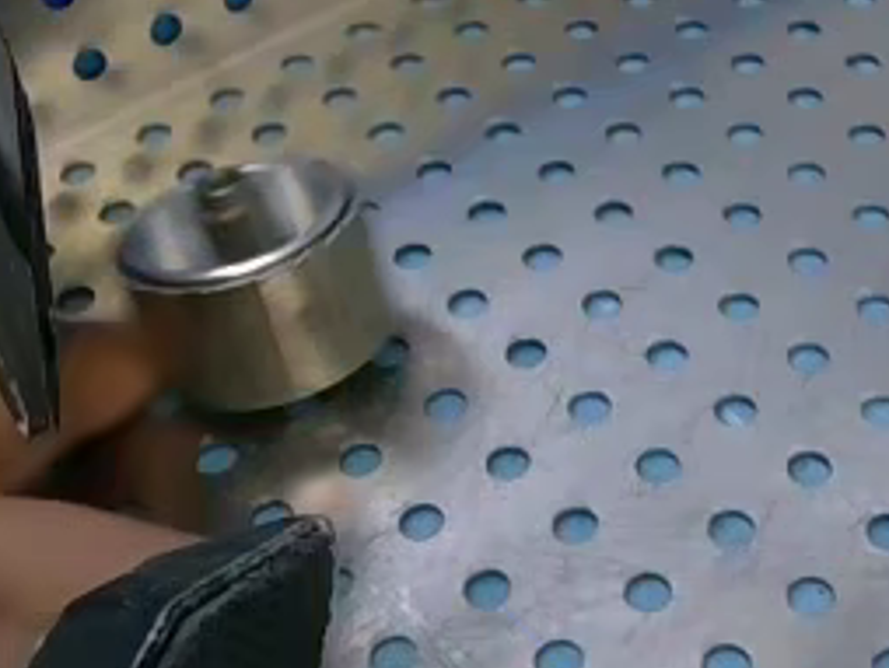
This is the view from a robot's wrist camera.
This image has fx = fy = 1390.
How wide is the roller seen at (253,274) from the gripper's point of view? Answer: 0.034 metres.
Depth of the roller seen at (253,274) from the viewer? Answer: 0.186 metres.
